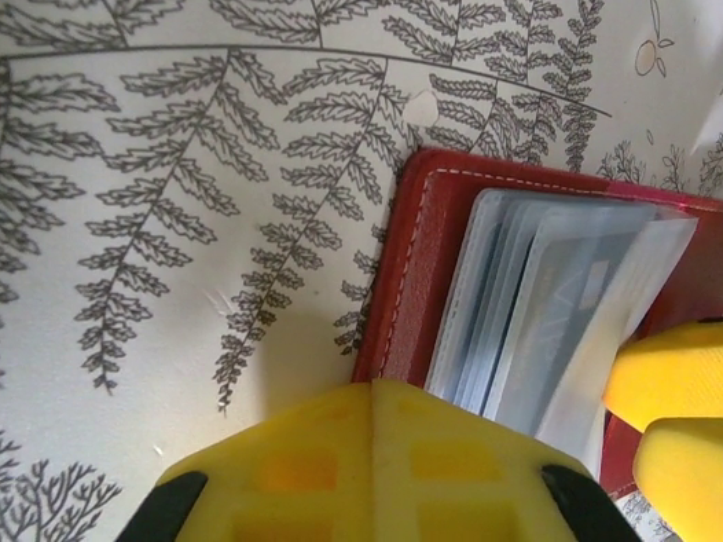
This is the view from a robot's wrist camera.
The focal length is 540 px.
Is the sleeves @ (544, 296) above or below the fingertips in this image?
Above
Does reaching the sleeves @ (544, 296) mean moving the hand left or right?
Right
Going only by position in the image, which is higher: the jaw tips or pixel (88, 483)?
The jaw tips
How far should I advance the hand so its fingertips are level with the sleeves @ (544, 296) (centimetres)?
2 centimeters
